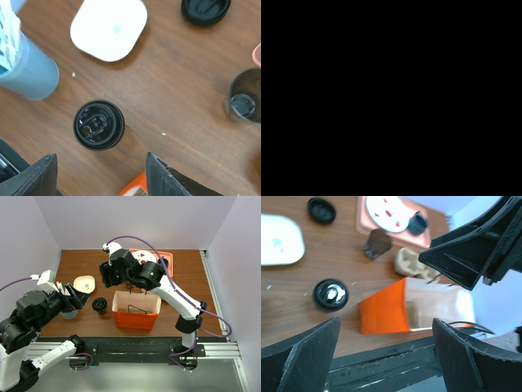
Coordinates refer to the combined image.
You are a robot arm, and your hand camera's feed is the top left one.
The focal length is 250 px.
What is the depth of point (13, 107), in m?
0.577
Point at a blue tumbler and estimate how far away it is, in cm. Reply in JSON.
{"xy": [18, 66], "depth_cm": 41.6}
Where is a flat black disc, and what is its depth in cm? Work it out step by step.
Location: (206, 1)
Endpoints: (181, 3), (230, 3)
Size in the image = 230 - 181 = 49 px
Physical size ~ 8.9 cm
Depth = focal length * physical size / size in the image = 250 * 8.9 / 49 = 45.4 cm
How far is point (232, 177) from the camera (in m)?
0.458
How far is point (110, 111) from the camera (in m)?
0.415
